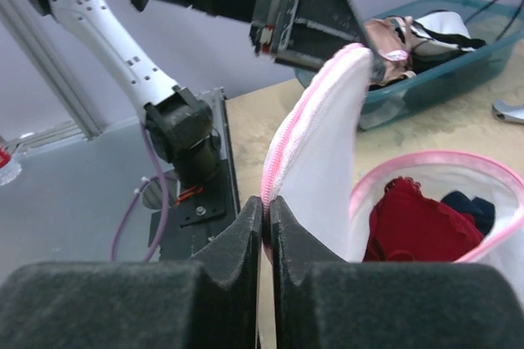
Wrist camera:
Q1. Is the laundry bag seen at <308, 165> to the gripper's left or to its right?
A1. right

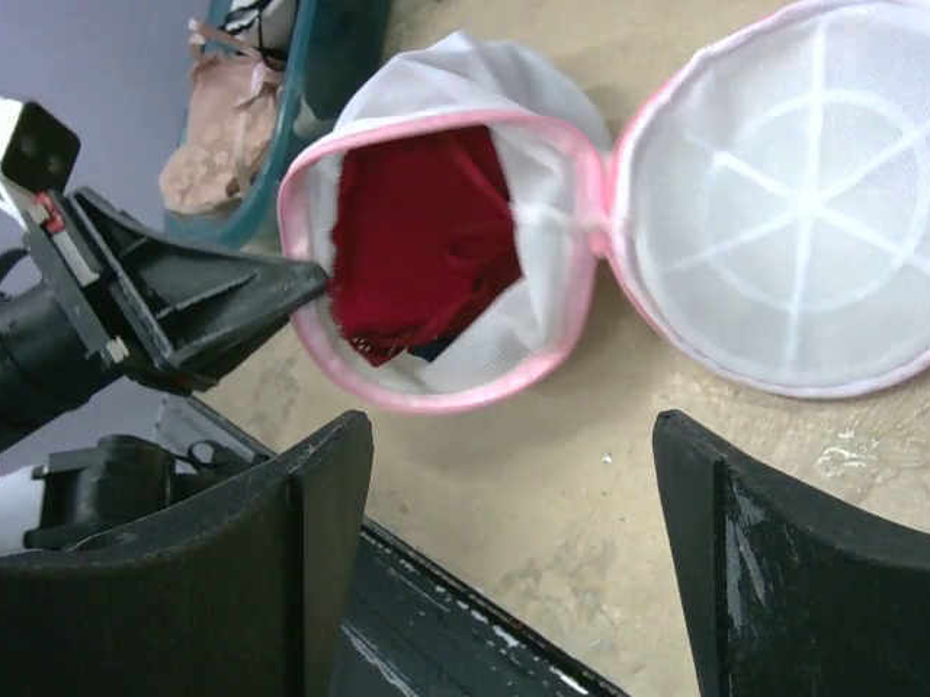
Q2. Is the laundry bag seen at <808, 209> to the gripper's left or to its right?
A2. right

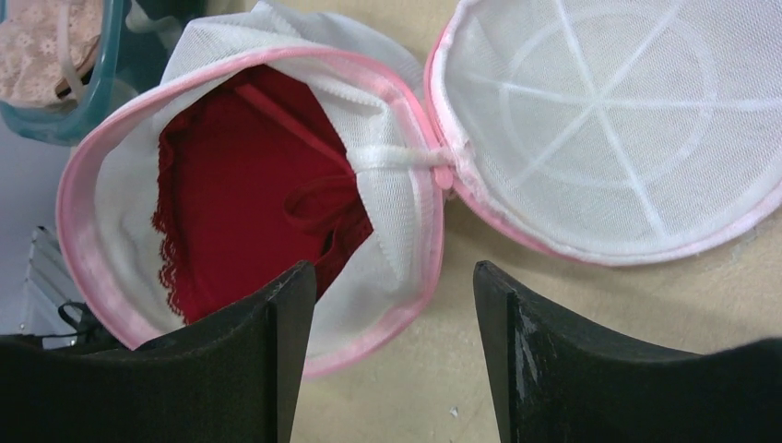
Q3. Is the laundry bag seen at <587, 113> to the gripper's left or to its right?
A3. right

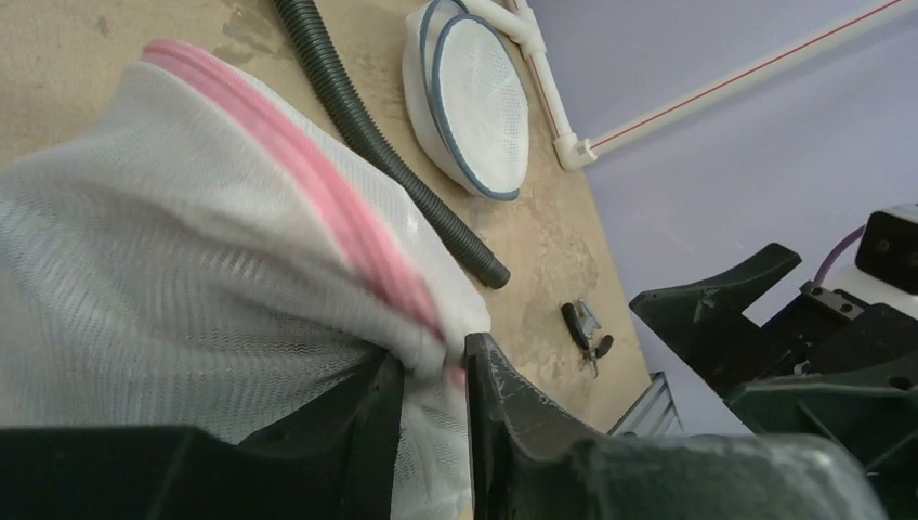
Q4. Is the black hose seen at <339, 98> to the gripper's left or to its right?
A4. left

